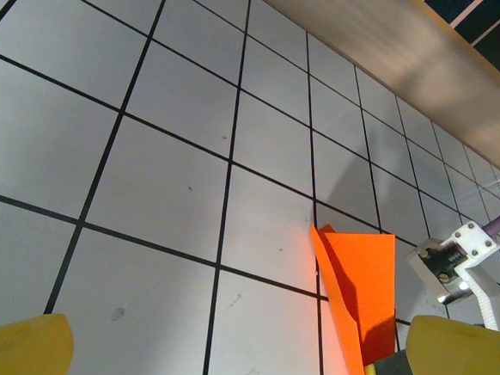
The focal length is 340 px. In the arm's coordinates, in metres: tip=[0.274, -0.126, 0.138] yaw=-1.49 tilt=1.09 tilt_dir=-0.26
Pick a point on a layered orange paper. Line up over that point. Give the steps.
Layered orange paper: at (356, 261)
Spot straight below the gripper: (111, 369)
Error right in the image: about 0.182 m
Error up in the image: about 0.090 m
Image right, in the arm's axes = (cos(yaw), sin(yaw)) = (cos(-1.49), sin(-1.49)) = (0.081, -0.997)
Image up, in the arm's axes = (-sin(yaw), cos(yaw)) = (0.997, 0.081)
Move = error right * image right + error up * image up = 0.182 * (0.081, -0.997) + 0.090 * (0.997, 0.081) = (0.104, -0.174) m
New position = tip + move = (0.274, -0.126) + (0.104, -0.174) = (0.378, -0.300) m
Distance to move = sqrt(0.104^2 + (-0.174)^2) = 0.203 m
Lined up before the move (within 0.02 m)? 0.203 >= 0.02, so no
